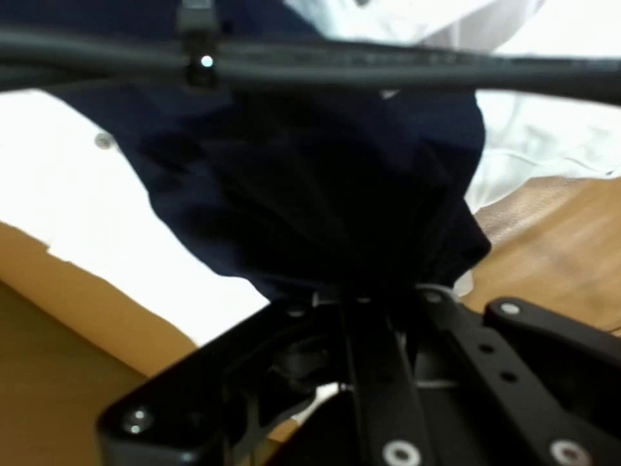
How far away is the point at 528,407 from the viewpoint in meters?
0.081

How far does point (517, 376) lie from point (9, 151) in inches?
9.60

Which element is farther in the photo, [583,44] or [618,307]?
[618,307]

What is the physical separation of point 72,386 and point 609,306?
456mm

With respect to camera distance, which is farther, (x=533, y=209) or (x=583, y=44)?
(x=533, y=209)

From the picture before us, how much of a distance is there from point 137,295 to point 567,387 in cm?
27.1

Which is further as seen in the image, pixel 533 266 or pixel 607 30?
pixel 533 266

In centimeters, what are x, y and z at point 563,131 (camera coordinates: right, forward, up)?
(11.5, 22.3, 4.7)

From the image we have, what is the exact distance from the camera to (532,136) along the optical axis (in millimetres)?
230

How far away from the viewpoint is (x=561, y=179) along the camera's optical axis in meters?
0.314

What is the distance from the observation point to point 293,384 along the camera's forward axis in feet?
0.401

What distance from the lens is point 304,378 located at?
4.83 inches

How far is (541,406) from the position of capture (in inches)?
3.20

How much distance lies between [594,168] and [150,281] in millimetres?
257

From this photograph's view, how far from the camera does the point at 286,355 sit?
0.116 m

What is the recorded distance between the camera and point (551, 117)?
221 mm

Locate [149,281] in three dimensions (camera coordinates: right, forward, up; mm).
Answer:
(-105, 305, -32)
